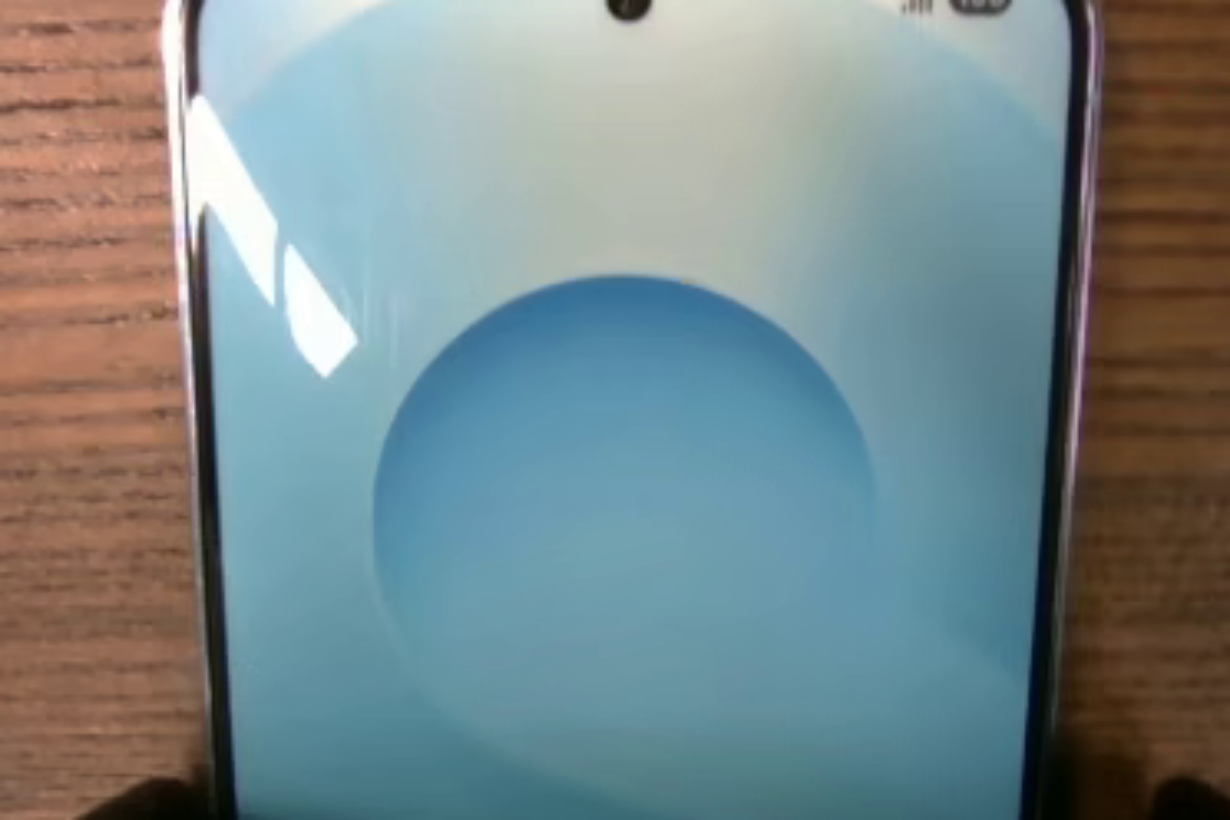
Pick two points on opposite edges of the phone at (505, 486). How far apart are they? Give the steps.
Actual size ≈ 7.3 cm
Edge pixels: (196, 486), (1069, 486)
Size in the image = 1069 - 196 = 873 px
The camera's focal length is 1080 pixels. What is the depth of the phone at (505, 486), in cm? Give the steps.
Distance = focal length * actual size / size in the image = 1080 * 7.3 / 873 = 9.0 cm
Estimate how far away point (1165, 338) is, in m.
0.092
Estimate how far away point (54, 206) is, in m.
0.091
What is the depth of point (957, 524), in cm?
9.0
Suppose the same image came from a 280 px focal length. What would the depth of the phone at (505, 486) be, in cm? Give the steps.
Distance = focal length * actual size / size in the image = 280 * 7.3 / 873 = 2.3 cm
